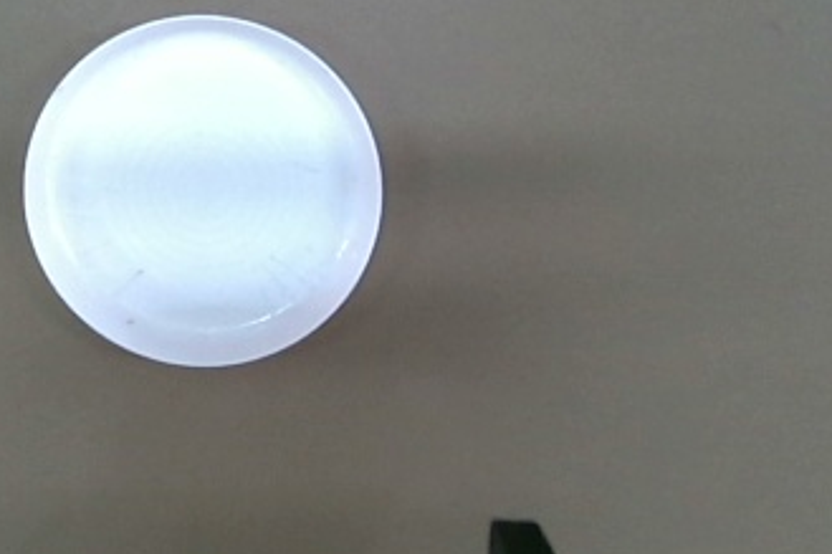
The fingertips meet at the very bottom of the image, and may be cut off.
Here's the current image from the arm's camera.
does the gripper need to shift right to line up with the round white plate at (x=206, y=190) Nope
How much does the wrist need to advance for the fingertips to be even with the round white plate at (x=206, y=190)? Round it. Approximately 36 cm
